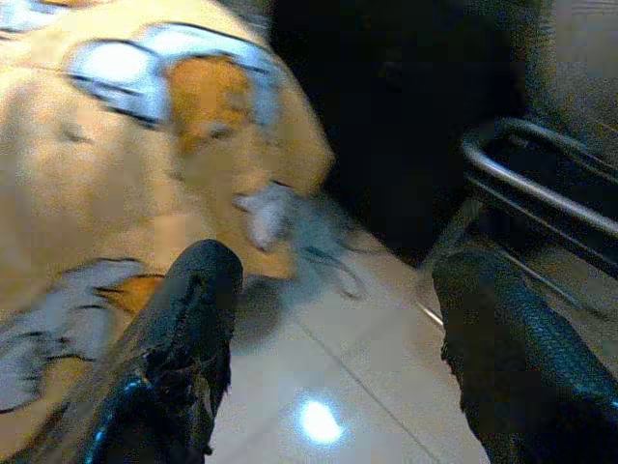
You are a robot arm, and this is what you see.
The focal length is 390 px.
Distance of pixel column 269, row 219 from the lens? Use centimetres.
about 66.3 centimetres
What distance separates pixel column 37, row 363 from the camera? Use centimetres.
about 51.8 centimetres
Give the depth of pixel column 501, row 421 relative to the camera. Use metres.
about 0.072 metres
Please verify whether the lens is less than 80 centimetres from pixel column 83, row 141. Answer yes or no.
yes
